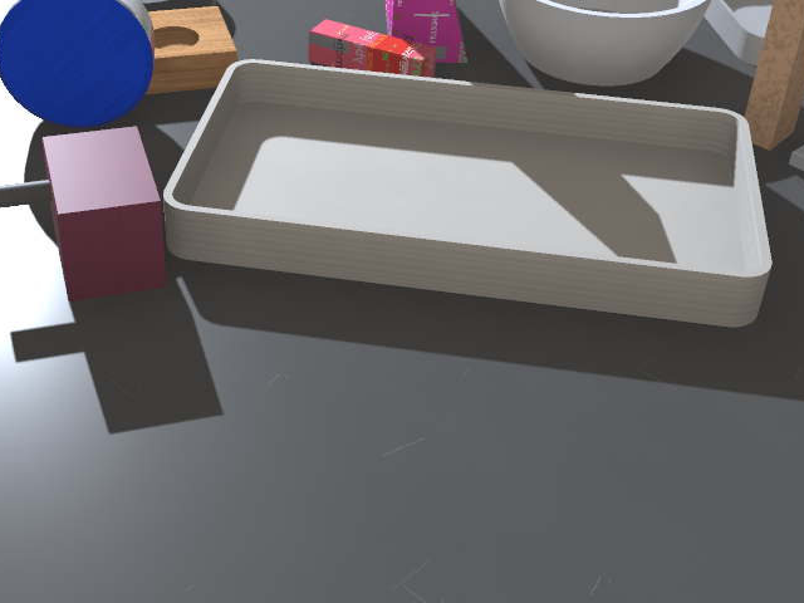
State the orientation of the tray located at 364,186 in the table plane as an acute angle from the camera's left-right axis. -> 7 degrees
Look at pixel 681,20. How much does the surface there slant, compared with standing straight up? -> 9 degrees
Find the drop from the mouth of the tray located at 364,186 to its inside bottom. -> 25 mm
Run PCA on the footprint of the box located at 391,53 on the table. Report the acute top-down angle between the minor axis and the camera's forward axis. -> 26 degrees
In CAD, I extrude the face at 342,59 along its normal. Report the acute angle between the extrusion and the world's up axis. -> 90 degrees
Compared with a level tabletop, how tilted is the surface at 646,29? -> 80 degrees
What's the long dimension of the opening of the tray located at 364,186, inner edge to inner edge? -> 280 mm
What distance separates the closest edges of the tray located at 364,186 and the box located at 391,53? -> 35 mm
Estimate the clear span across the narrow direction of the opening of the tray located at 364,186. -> 150 mm
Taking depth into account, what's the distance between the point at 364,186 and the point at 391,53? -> 125 mm
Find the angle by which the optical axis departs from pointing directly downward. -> 52 degrees
